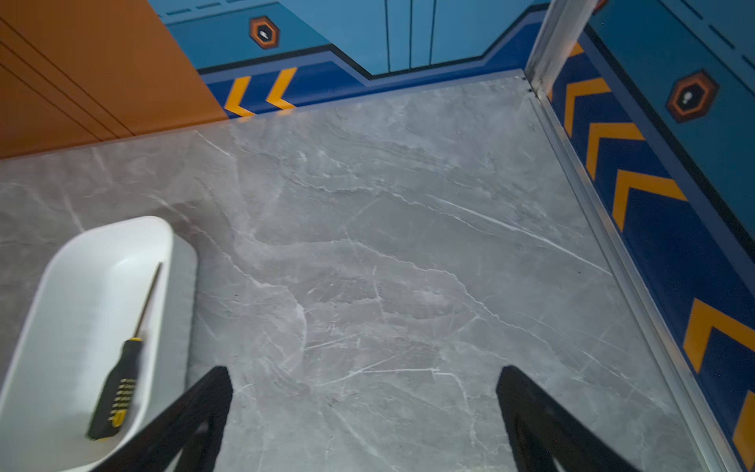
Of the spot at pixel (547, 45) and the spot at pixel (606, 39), the spot at pixel (606, 39) is higher.
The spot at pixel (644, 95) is 0.072 m above the table.
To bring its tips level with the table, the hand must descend 0.222 m.
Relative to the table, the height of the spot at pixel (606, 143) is 0.000 m.
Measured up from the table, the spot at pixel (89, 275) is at 0.025 m.
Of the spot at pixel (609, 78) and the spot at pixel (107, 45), the spot at pixel (609, 78) is lower.
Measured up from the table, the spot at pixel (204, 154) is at 0.000 m.
